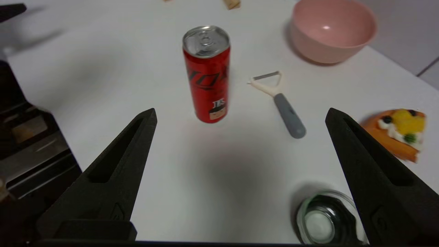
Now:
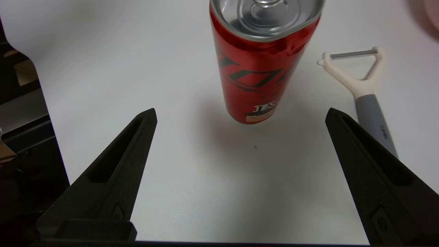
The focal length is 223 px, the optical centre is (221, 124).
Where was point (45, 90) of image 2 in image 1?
[62, 127]
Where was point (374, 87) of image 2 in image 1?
[281, 89]
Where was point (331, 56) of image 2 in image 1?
[254, 78]
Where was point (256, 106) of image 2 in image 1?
[213, 102]
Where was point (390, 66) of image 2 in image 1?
[288, 78]
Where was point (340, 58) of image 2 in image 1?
[259, 79]
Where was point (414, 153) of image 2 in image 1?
[313, 122]
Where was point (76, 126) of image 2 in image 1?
[91, 146]
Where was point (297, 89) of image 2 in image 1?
[238, 99]
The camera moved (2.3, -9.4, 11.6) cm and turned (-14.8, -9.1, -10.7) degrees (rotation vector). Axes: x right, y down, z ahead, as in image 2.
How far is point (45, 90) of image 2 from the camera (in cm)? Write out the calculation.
In image 1: (62, 127)
Lens distortion: small
With the camera's turn undone = (62, 127) rotated by (14.8, 9.1, 10.7) degrees = (112, 46)
Parallax in x = 112 − 45 = 67 px
Pixels from centre = 112 − 221 = -109 px
Depth = (focal length × move right − pixels from centre × move ahead) ÷ parallax = (223 × 2.3 − (-109) × 11.6) ÷ 67 = (512.9 − (-1264.4)) ÷ 67 = 1777.3 ÷ 67 = 26.5 cm
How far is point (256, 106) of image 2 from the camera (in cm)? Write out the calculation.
In image 1: (213, 102)
Lens distortion: small
With the camera's turn undone = (213, 102) rotated by (14.8, 9.1, 10.7) degrees = (259, 43)
Parallax in y = 43 − 106 = -63 px
Pixels from centre = 43 − 124 = -81 px
Depth = (focal length × move down − pixels from centre × move ahead) ÷ parallax = (223 × (-9.4) − (-81) × 11.6) ÷ (-63) = (-2096.2 − (-939.6)) ÷ (-63) = -1156.6 ÷ (-63) = 18.4 cm
